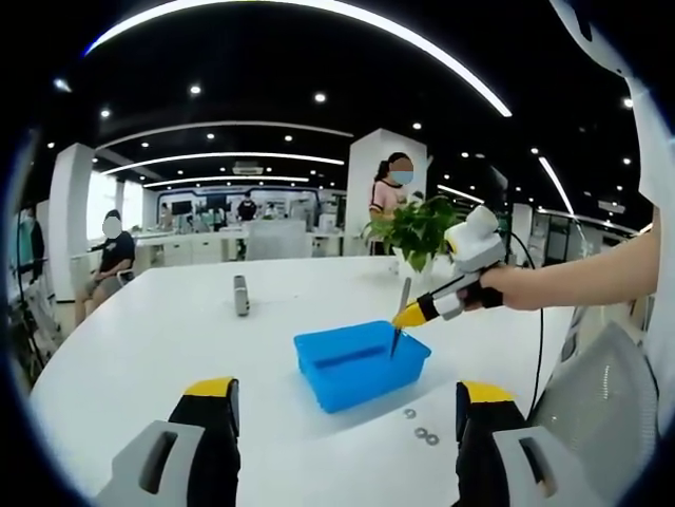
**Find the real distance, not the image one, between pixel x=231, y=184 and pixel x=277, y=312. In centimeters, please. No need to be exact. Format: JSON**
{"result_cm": 502}

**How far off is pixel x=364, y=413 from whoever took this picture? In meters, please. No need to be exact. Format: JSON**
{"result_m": 0.24}

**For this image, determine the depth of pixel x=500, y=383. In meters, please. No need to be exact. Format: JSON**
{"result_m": 0.27}

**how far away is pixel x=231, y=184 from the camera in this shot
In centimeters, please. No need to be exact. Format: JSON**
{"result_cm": 428}

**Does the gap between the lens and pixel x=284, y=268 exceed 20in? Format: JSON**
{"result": true}

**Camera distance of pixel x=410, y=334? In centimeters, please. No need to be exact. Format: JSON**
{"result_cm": 44}

